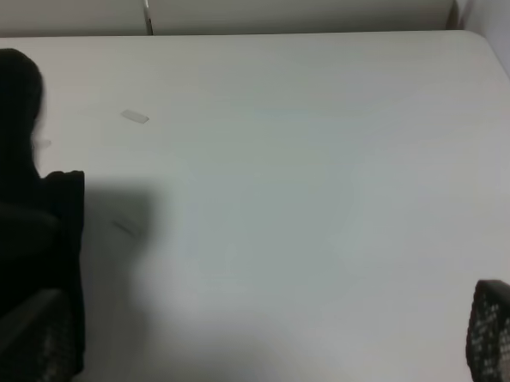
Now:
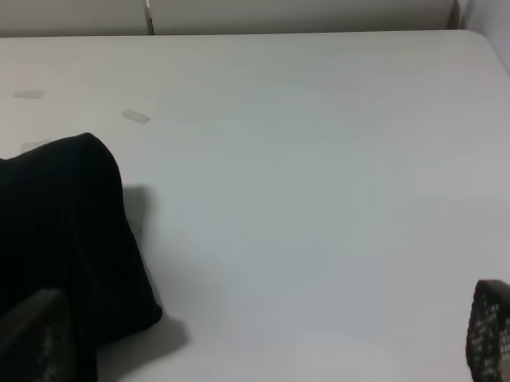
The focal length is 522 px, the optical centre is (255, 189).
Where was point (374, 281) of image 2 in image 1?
[374, 281]
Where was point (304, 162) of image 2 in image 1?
[303, 163]
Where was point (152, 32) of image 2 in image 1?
[151, 32]
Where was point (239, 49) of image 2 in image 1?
[238, 49]
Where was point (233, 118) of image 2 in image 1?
[232, 119]
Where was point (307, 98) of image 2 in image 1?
[306, 98]
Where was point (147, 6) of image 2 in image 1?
[146, 6]
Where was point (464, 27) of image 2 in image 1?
[463, 27]
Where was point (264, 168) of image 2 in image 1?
[263, 169]
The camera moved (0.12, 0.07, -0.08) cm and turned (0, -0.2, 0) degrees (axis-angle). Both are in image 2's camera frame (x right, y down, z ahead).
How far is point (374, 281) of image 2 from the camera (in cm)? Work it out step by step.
Match in image 1: (374, 281)
Lens distortion: small
With the camera's turn undone = (374, 281) rotated by (0, 0.2, 0) degrees = (376, 281)
Parallax in x = 376 − 374 = 2 px, too small to triangulate
Depth by eye ≈ 43.4 cm
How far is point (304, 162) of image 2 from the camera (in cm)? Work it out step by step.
Match in image 1: (303, 163)
Lens distortion: small
With the camera's turn undone = (303, 163) rotated by (0, 0.2, 0) degrees = (305, 163)
Parallax in x = 305 − 304 = 1 px, too small to triangulate
Depth by eye ≈ 52.6 cm
